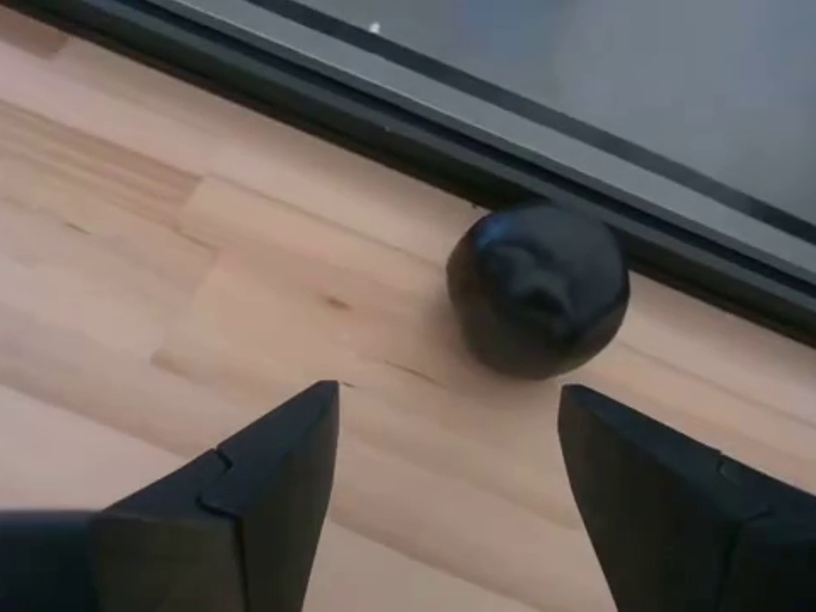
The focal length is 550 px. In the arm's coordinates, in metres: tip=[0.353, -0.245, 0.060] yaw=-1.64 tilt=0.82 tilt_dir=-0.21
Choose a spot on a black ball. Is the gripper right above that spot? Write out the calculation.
Black ball: pixel (535, 287)
Where the gripper would land: (406, 468)
Error right in the image ~ 0.032 m
Error up in the image ~ 0.046 m
Image right, in the arm's axes = (cos(yaw), sin(yaw)) = (cos(-1.64), sin(-1.64)) = (-0.069, -0.998)
Image up, in the arm's axes = (-sin(yaw), cos(yaw)) = (0.998, -0.069)
Move = error right * image right + error up * image up = 0.032 * (-0.069, -0.998) + 0.046 * (0.998, -0.069) = (0.044, -0.035) m
Goal = tip + move = (0.353, -0.245) + (0.044, -0.035) = (0.397, -0.280) m
Length of the move = sqrt(0.044**2 + (-0.035)**2) = 0.056 m
Lined up (within 0.02 m)? 0.056 >= 0.02, so no
